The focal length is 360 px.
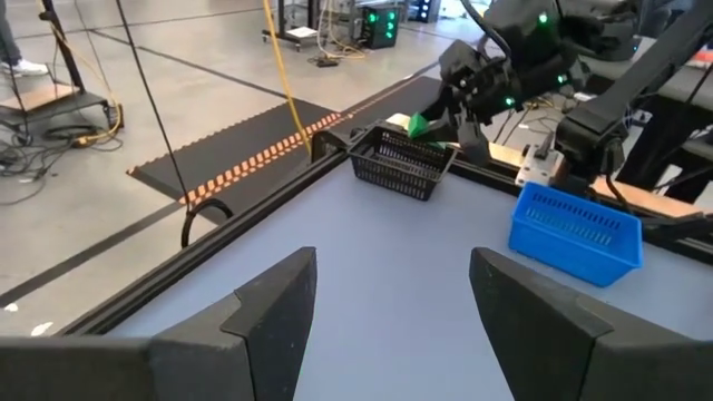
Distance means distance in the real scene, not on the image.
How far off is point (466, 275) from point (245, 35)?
5.116m

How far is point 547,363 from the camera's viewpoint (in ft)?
0.225

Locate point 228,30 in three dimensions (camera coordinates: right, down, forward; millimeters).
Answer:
(-1746, -2324, 4797)

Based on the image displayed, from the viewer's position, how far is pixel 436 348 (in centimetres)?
36.9

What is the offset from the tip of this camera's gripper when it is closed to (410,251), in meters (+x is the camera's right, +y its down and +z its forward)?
(0.058, 0.043, 0.371)

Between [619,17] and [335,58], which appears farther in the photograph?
[335,58]

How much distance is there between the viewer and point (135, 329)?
0.354 metres

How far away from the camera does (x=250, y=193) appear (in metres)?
1.965

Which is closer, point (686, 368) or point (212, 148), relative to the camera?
point (686, 368)

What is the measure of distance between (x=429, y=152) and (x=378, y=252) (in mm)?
238

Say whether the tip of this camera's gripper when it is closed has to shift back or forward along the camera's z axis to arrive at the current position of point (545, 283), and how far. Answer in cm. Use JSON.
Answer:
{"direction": "back", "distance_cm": 3.1}

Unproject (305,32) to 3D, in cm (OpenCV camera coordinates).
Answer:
(-68.4, -218.8, 458.8)

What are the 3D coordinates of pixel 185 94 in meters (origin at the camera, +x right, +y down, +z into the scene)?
(-1.465, -0.927, 3.021)

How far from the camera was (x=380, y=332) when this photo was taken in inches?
14.87

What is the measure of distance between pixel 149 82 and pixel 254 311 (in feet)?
12.274

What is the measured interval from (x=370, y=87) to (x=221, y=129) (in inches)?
63.54

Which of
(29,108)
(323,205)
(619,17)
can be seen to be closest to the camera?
(619,17)

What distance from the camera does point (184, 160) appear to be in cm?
217.3

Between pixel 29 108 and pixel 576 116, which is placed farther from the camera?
pixel 29 108

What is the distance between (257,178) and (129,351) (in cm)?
212.8

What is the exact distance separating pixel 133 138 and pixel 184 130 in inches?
12.49

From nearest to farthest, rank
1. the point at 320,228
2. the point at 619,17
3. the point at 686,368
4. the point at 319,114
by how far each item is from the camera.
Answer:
the point at 686,368 < the point at 619,17 < the point at 320,228 < the point at 319,114

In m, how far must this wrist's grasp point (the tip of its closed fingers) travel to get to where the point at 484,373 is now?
0.304

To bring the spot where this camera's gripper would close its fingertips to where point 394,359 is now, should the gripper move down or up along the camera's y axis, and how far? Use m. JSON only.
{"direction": "down", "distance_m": 0.134}

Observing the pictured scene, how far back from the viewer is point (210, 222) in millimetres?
1646

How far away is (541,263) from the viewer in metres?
0.479

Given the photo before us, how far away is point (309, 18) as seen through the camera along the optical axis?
191.93 inches
